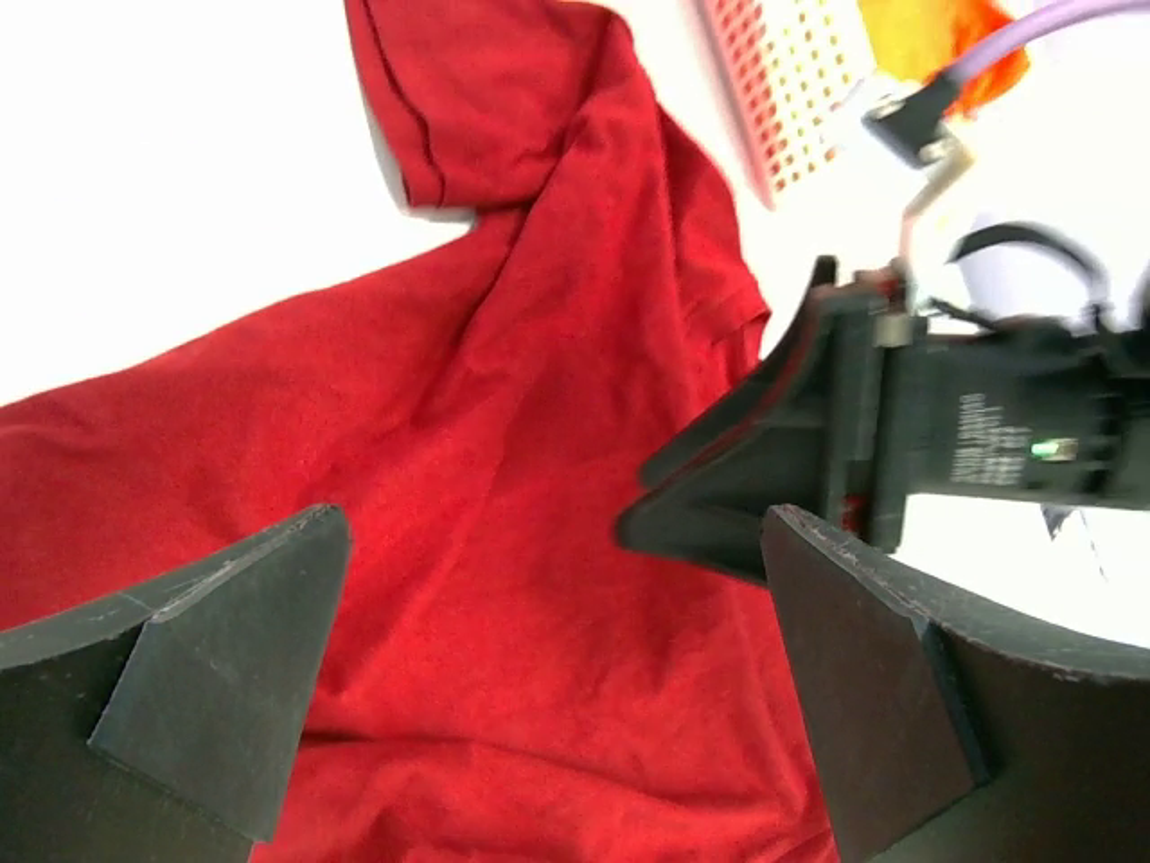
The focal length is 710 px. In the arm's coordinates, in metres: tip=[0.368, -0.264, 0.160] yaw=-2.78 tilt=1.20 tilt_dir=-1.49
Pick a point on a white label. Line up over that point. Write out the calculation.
White label: at (992, 450)
Where the gripper would land: (342, 556)
Gap right in the image ≈ 0.149 m
Gap up in the image ≈ 0.027 m
Image right, in the arm's axes = (cos(yaw), sin(yaw)) = (cos(-2.78), sin(-2.78)) = (-0.935, -0.354)
Image up, in the arm's axes = (-sin(yaw), cos(yaw)) = (0.354, -0.935)
Move = gap right × image right + gap up × image up = 0.149 × (-0.935, -0.354) + 0.027 × (0.354, -0.935) = (-0.130, -0.078) m
Target = tip + move = (0.368, -0.264) + (-0.130, -0.078) = (0.238, -0.342) m
Length of the move = √((-0.130)² + (-0.078)²) = 0.152 m
Lined up already (within 0.02 m)? 0.152 ≥ 0.02, so no
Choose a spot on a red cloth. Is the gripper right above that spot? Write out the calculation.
Red cloth: at (541, 693)
Where the gripper would land: (342, 556)
Gap right in the image ≈ 0.090 m
Gap up in the image ≈ -0.056 m
Image right, in the arm's axes = (cos(yaw), sin(yaw)) = (cos(-2.78), sin(-2.78)) = (-0.935, -0.354)
Image up, in the arm's axes = (-sin(yaw), cos(yaw)) = (0.354, -0.935)
Move = gap right × image right + gap up × image up = 0.090 × (-0.935, -0.354) + (-0.056) × (0.354, -0.935) = (-0.104, 0.021) m
Target = tip + move = (0.368, -0.264) + (-0.104, 0.021) = (0.264, -0.243) m
Length of the move = √((-0.104)² + 0.021²) = 0.106 m
Lined up (within 0.02 m)? 0.106 ≥ 0.02, so no
